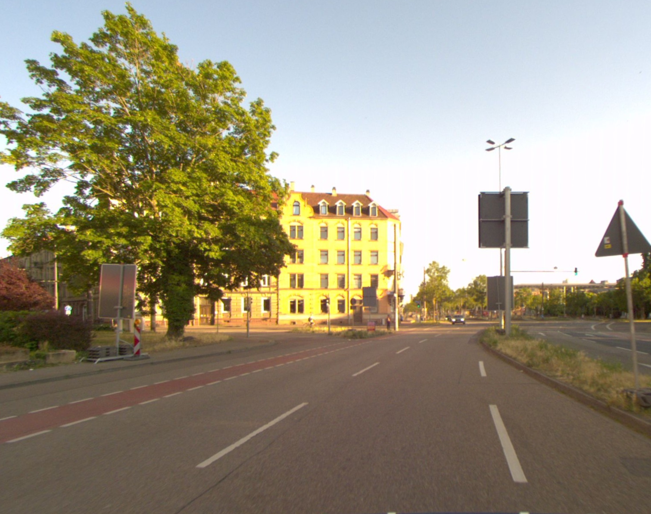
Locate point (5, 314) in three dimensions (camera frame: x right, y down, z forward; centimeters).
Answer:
(-1177, 236, 1698)

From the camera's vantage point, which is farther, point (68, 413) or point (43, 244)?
point (43, 244)

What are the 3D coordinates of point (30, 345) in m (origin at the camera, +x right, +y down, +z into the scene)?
(-10.12, 3.26, 15.55)

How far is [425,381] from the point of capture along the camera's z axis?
905cm

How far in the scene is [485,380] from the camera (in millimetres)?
8634

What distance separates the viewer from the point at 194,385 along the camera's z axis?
10296 millimetres

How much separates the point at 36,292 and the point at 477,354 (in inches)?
792

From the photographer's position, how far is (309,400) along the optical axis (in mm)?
7561

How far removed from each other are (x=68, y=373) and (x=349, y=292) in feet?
145

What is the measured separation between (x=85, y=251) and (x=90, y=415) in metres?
17.2

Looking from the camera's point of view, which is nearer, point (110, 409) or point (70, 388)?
point (110, 409)

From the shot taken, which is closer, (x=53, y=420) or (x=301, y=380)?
(x=53, y=420)

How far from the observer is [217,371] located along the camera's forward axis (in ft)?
42.4

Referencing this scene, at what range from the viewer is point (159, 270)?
25.6m

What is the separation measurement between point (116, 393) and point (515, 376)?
9.70 m

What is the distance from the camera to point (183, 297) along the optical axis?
22.0 m

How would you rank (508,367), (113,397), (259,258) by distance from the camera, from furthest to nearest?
(259,258)
(508,367)
(113,397)

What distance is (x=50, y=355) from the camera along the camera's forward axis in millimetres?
14248

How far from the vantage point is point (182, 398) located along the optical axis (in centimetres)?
866

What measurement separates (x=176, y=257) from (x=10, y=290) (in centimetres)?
698

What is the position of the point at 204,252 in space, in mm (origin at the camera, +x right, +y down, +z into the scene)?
(-6218, -71, 22878)

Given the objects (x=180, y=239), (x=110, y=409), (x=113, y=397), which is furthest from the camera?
(x=180, y=239)

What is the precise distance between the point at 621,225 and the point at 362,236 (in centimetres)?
5188
